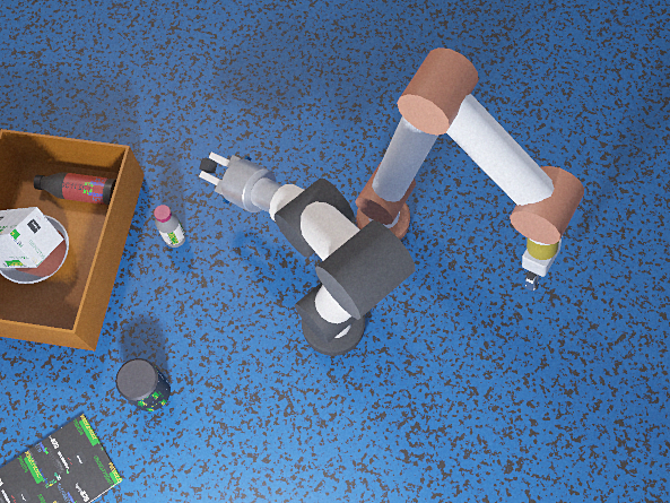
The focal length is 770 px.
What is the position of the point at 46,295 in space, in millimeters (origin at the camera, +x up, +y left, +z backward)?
(-86, 562, -1501)

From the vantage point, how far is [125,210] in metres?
1.521

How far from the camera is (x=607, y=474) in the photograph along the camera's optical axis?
1363 mm

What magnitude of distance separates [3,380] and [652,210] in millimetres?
1305

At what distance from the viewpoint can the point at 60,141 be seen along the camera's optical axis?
150.9 cm

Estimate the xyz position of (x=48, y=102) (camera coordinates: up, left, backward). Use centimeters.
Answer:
(32.4, 62.4, -167.2)

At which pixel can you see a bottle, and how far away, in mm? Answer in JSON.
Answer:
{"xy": [170, 226], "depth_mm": 1457}

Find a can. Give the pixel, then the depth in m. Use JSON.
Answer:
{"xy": [142, 384], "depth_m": 1.323}

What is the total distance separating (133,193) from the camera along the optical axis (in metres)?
1.553

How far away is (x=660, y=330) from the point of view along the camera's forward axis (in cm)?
146.0

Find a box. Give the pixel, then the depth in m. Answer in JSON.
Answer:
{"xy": [11, 239], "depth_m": 1.285}

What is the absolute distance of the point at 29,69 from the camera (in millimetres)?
1705

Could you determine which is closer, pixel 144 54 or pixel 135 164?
pixel 135 164

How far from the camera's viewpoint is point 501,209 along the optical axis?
1560mm

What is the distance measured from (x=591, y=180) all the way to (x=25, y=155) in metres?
1.168

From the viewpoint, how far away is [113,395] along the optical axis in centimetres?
142.8

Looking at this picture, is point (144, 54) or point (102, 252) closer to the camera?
point (102, 252)

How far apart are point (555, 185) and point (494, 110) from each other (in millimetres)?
552

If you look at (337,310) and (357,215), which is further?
(357,215)

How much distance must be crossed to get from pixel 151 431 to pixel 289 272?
39.2 cm
